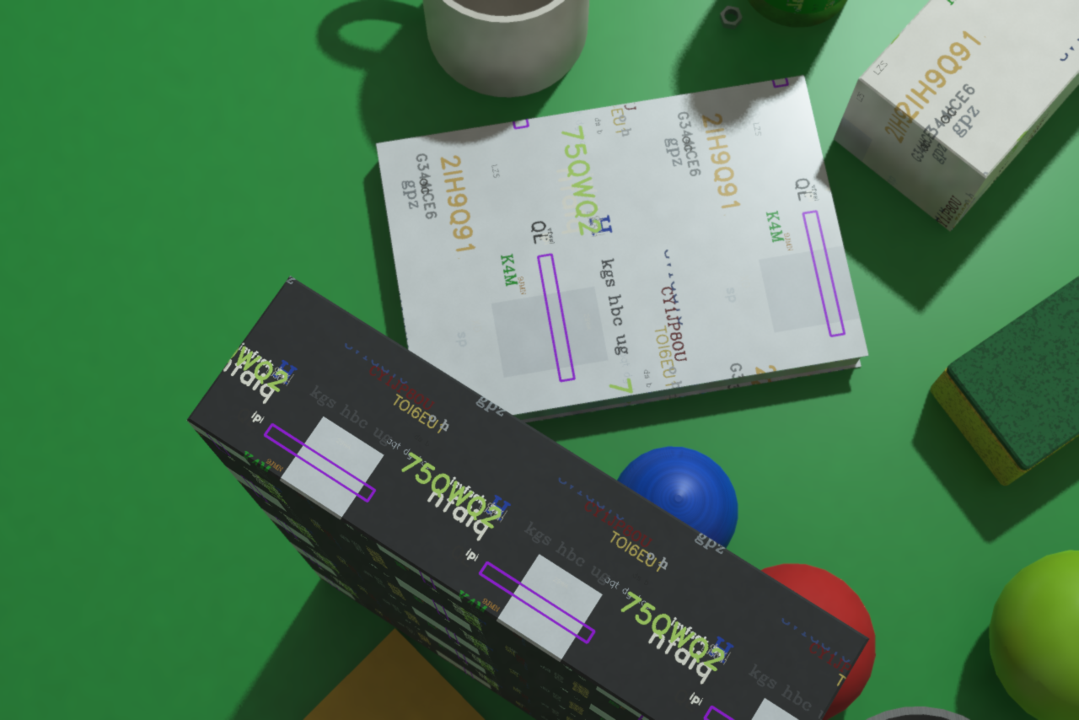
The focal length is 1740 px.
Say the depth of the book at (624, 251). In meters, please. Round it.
0.81 meters, roughly.
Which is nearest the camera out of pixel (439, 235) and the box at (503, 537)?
That would be the box at (503, 537).
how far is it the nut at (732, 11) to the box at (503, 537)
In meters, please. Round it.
Somewhere around 0.45 meters.
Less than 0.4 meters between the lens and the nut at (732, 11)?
No.
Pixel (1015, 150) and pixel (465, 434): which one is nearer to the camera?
Closer: pixel (465, 434)
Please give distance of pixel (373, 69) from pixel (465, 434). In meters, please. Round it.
0.41 meters
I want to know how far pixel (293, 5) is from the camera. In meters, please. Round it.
It's roughly 0.86 meters from the lens.
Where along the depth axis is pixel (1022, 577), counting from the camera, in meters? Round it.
Depth: 0.74 meters.
